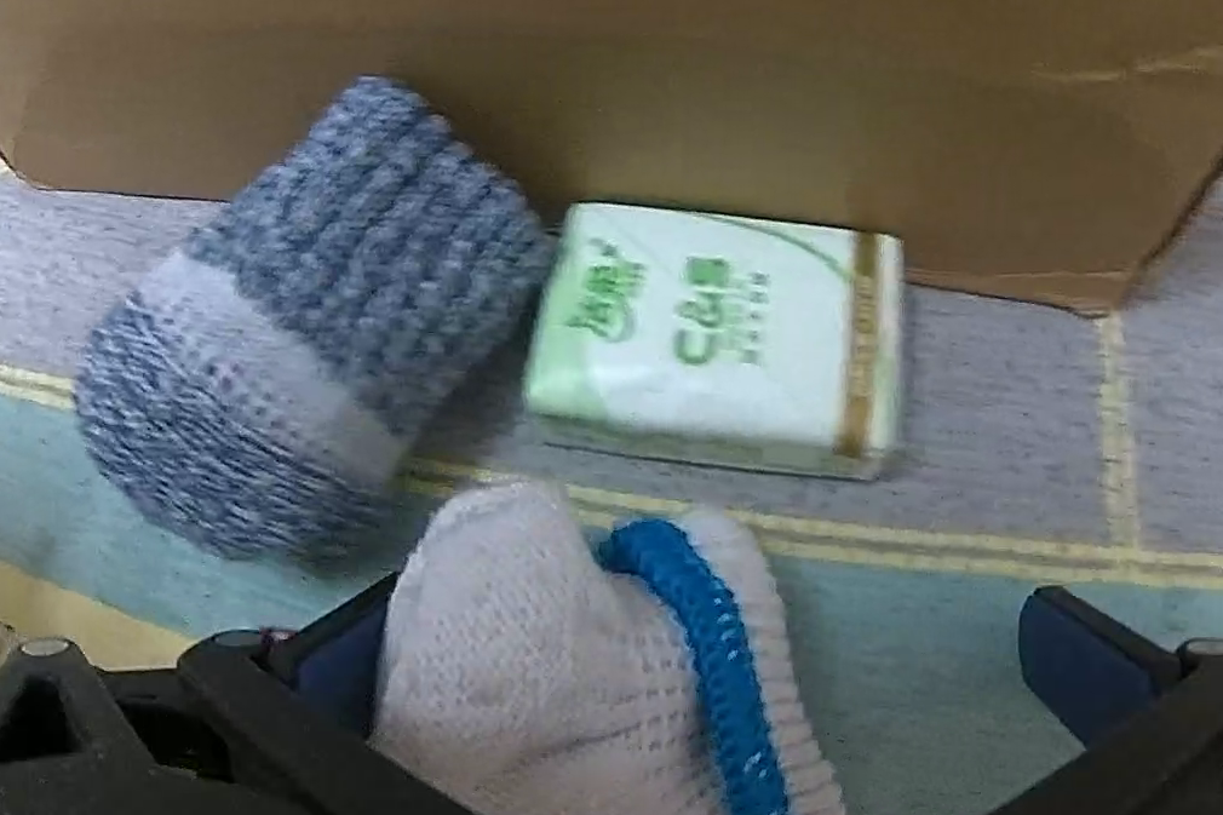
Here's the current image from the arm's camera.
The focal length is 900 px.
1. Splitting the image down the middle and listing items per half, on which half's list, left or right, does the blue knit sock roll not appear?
right
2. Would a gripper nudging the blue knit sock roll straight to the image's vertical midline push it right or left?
right
